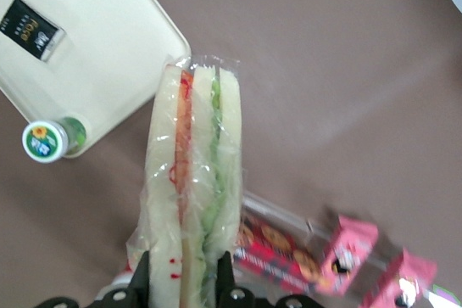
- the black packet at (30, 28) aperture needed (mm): 49
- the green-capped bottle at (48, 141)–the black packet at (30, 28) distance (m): 0.164
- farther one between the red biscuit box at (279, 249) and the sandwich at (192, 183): red biscuit box
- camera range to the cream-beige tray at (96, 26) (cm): 47.2
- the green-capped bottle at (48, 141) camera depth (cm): 42.4
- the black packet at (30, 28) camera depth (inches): 17.7
